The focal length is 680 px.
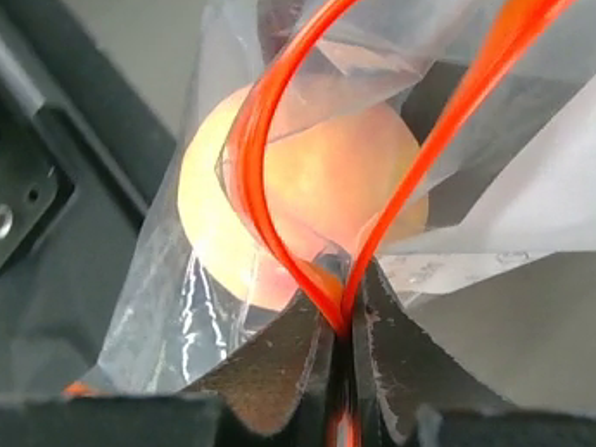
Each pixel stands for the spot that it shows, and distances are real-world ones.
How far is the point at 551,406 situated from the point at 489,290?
41 mm

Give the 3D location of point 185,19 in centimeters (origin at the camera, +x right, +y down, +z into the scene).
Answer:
(-4.8, -8.8, 29.2)

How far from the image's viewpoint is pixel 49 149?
0.315m

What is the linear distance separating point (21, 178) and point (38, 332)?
6.9 centimetres

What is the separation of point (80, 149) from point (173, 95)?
54 mm

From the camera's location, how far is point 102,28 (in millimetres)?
316

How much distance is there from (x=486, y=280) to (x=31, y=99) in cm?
22.9

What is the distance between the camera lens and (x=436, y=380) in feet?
0.266

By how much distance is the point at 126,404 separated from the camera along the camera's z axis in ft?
0.117

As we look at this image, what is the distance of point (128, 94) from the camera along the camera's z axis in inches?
12.14

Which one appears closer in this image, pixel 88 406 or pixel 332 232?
pixel 88 406

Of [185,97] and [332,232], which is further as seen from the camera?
[185,97]

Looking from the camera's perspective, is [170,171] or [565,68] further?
[170,171]

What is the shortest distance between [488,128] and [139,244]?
15.3 cm

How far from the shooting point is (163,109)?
0.295 meters

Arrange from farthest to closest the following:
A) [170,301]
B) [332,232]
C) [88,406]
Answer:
1. [170,301]
2. [332,232]
3. [88,406]

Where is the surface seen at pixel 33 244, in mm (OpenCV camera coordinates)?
(-118, 9, 317)

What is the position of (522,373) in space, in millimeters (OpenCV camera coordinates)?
(72, 48, 215)

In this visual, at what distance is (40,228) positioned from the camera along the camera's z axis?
0.312 meters

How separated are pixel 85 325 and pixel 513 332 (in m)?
0.178

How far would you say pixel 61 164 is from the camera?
1.023ft

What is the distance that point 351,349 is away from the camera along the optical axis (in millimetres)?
97

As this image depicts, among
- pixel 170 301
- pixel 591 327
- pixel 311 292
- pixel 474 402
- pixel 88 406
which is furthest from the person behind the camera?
pixel 170 301
